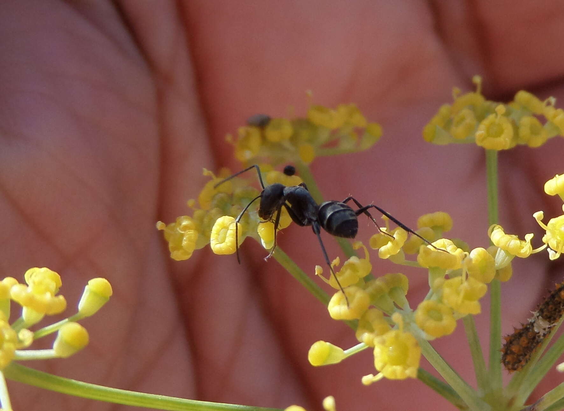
Planning a pinch grasp on the black ant at pixel column 310, row 213: how wide is it? In cm, please.
Answer:
0.5 cm.
If you measured the yellow flower cluster at pixel column 391, row 292 with a tape, what would you get along its longest side? In cm, please.
Answer:
1.3 cm.
How long is the green stem at pixel column 494, row 283 from one end to the other? In cm, please.
Answer:
1.3 cm.
What is the longest dimension of the black ant at pixel column 310, row 213?
(A) 6.0 cm (B) 2.9 cm (C) 1.4 cm
Answer:
(C)
How much distance separates the camera from the green stem at pixel column 494, row 283?
(A) 3.3 cm (B) 4.9 cm
Answer:
(B)
